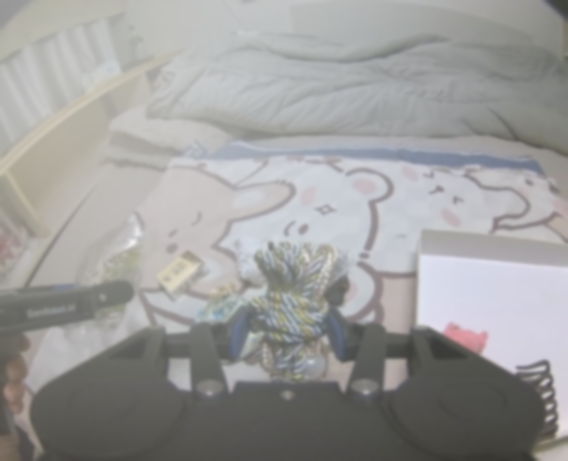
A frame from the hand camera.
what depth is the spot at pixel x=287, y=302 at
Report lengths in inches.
4.9 inches
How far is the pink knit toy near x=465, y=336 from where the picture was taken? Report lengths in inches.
8.3 inches
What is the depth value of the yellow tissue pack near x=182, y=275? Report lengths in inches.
14.6 inches
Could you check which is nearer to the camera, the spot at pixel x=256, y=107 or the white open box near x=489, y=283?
the white open box near x=489, y=283
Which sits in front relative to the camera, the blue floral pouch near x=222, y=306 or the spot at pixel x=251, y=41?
the blue floral pouch near x=222, y=306
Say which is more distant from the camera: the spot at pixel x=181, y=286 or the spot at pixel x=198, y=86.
the spot at pixel x=198, y=86
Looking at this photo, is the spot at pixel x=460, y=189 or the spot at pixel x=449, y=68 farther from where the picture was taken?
the spot at pixel x=449, y=68
